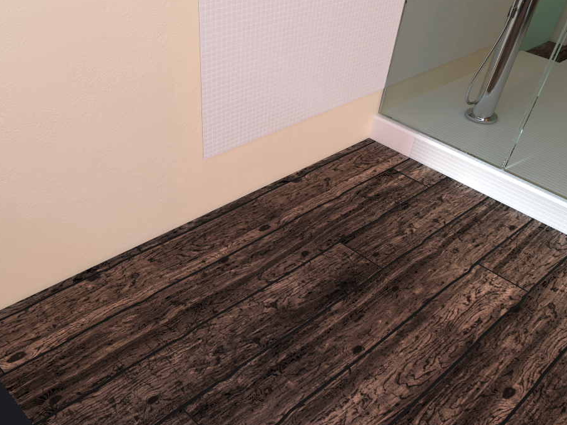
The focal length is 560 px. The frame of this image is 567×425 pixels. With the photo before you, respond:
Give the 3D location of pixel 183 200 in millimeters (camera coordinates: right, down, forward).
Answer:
(-375, -44, 2075)

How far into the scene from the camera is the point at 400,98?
2.61m

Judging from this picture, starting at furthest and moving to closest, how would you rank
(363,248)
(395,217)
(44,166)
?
1. (395,217)
2. (363,248)
3. (44,166)

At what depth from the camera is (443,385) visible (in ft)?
5.40

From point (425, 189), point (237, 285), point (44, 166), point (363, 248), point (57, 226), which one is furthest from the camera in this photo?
point (425, 189)

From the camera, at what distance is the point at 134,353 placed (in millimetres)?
1655

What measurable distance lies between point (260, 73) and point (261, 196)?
544 millimetres

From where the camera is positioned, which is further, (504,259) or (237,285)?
(504,259)

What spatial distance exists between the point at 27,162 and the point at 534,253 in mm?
1819

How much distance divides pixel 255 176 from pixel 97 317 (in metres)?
0.88

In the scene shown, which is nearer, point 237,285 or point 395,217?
point 237,285

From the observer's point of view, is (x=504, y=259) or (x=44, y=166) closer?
(x=44, y=166)

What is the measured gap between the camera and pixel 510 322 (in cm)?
186

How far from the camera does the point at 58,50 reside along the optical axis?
143cm

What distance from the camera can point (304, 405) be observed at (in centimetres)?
156

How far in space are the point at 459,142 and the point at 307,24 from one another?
0.90m

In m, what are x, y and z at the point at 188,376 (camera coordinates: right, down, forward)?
(-0.28, 0.48, 1.61)

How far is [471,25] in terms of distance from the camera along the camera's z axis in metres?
2.23

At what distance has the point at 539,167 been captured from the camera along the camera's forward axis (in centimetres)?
226

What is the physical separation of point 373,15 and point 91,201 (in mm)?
1343

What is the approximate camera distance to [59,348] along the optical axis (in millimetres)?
1648

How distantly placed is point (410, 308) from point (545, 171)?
87 centimetres

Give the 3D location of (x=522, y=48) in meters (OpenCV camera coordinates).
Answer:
(0.89, -0.61, 2.12)
